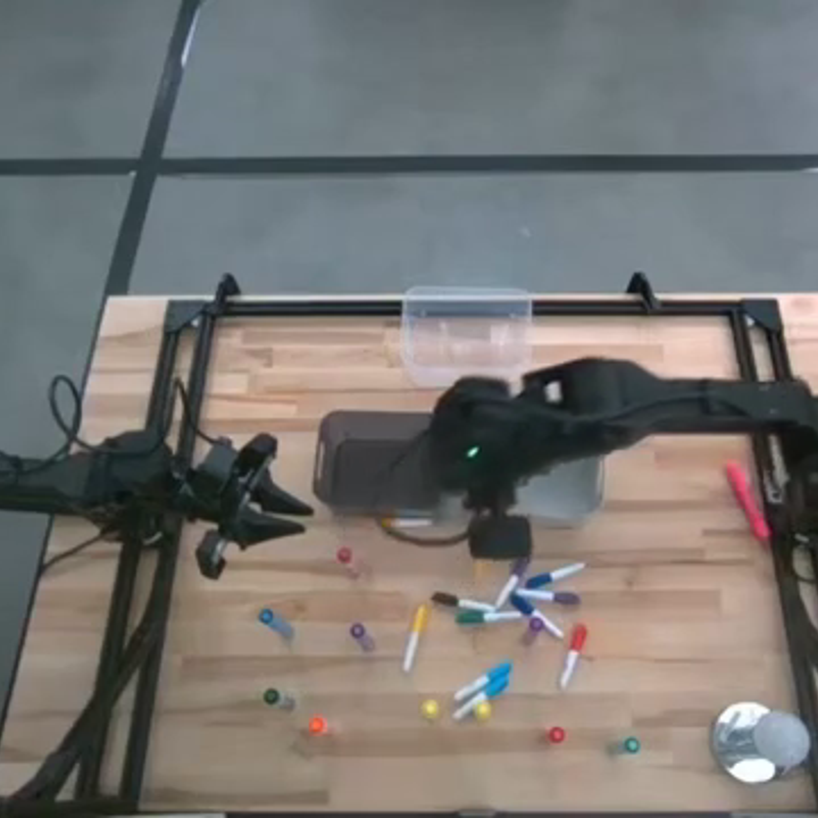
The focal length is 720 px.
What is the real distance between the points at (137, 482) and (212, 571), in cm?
12.6
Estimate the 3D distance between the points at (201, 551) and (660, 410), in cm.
50.8
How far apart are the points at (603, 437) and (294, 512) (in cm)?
44.6
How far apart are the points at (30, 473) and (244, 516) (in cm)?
25.4
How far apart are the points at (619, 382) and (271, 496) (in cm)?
47.0
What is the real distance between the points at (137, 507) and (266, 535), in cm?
19.0
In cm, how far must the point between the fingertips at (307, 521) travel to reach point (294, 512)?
2.5
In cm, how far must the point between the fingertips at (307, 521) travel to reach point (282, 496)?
4.3
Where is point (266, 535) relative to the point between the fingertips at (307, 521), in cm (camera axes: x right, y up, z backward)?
-4.7, -1.5, 0.9
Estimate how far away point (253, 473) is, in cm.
89.5
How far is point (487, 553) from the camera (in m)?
0.694
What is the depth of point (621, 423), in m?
0.573
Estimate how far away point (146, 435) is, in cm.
79.0
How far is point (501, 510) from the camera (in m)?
0.716
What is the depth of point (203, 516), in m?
0.849
